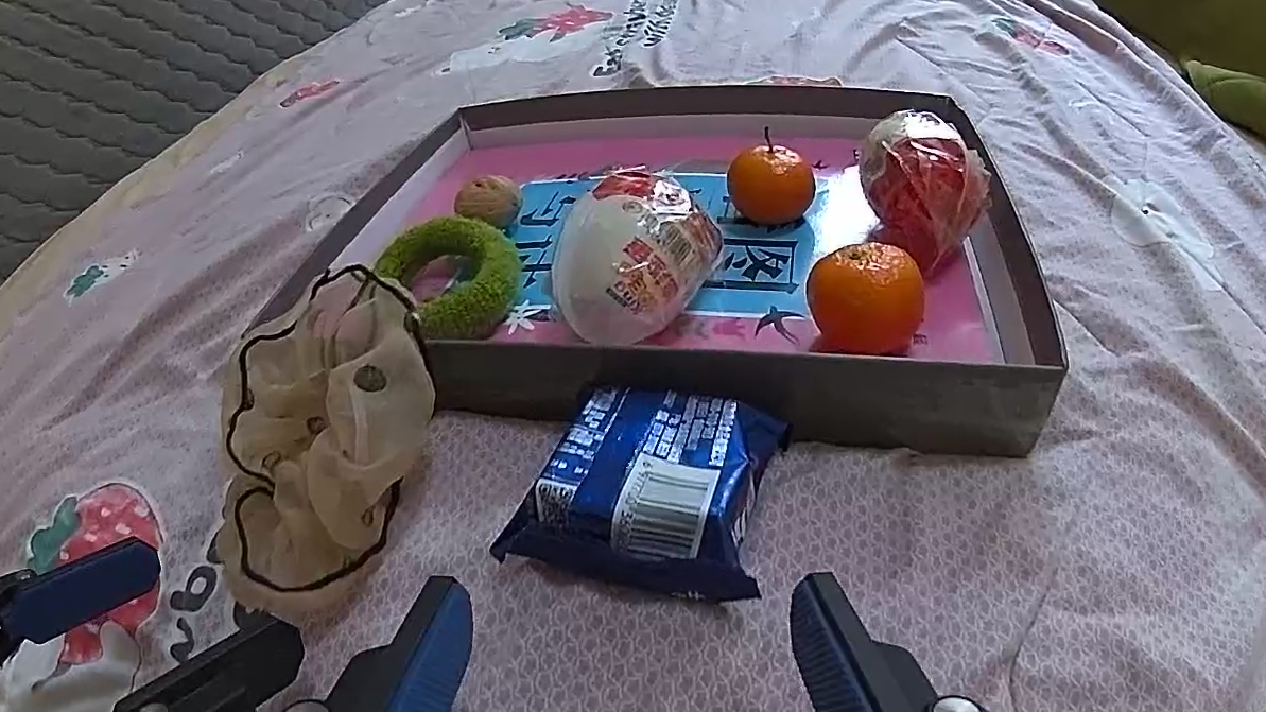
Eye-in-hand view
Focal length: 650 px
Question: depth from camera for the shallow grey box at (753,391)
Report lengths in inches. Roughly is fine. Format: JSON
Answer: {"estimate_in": 7}

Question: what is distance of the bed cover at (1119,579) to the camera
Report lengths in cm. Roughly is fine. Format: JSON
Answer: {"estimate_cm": 14}

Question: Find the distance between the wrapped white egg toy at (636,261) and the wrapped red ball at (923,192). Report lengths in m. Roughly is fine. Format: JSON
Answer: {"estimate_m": 0.11}

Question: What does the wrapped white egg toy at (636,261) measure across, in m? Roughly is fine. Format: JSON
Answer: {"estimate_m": 0.05}

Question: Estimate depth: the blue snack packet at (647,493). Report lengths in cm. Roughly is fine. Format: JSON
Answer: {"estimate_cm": 16}

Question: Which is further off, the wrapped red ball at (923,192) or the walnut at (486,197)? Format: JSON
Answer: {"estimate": "walnut"}

